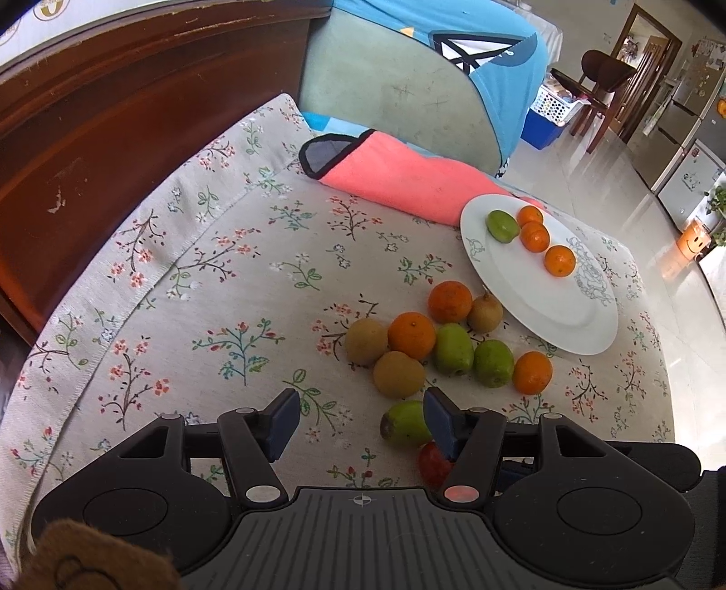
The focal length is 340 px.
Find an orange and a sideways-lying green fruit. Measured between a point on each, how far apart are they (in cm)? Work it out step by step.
Orange: pixel (412, 332), depth ≈ 21.0 cm
Sideways-lying green fruit: pixel (402, 425), depth ≈ 17.6 cm
Difference across the image ≈ 4.9 cm
Depth difference = 21.0 − 17.6 = 3.4 cm
Total distance = √(difference across the image² + depth difference²) = √(4.9² + 3.4²) = 6.0 cm
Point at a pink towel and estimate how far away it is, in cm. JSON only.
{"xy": [371, 166], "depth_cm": 30.5}
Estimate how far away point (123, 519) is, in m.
0.042
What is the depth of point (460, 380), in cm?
22.4
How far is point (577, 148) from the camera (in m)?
1.831
